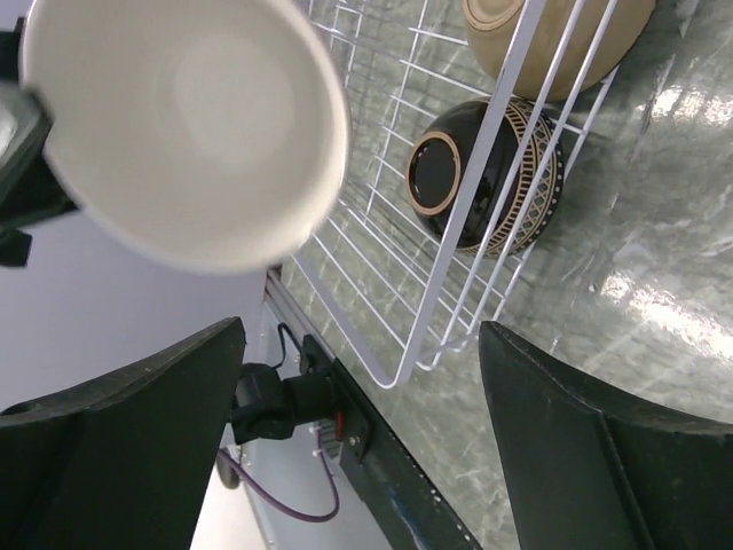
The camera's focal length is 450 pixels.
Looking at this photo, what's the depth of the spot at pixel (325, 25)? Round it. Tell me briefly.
About 0.58 metres from the camera.
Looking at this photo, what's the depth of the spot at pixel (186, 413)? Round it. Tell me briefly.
About 0.10 metres from the camera.
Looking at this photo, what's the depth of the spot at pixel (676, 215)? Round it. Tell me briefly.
About 0.24 metres from the camera.
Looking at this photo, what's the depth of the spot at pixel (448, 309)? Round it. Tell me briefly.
About 0.41 metres from the camera.
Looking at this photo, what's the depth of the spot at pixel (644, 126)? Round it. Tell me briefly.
About 0.26 metres from the camera.
